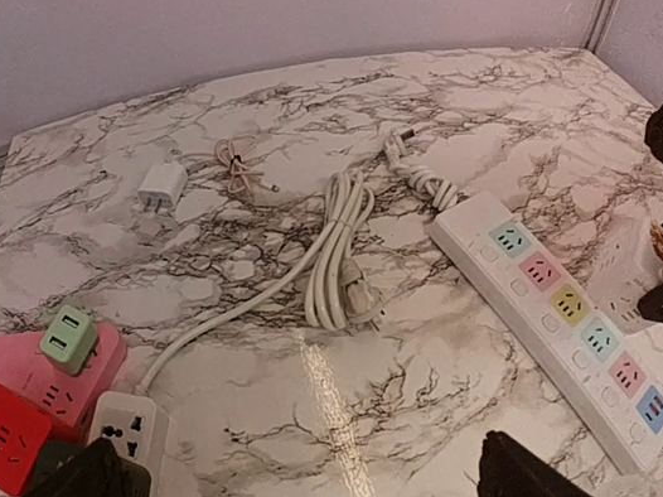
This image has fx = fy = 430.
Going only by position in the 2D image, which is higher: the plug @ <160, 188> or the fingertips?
the plug @ <160, 188>
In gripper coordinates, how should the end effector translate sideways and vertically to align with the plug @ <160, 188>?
left by 140 millimeters, down by 35 millimeters
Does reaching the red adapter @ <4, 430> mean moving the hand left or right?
left
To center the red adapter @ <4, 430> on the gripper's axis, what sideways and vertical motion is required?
left by 183 millimeters, down by 103 millimeters
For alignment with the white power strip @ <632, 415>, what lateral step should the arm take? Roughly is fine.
right by 273 millimeters
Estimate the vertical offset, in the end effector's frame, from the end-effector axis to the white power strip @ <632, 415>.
down by 147 millimeters
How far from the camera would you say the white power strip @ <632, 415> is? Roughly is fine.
255 millimeters
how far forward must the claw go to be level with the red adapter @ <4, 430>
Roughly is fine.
75 millimeters
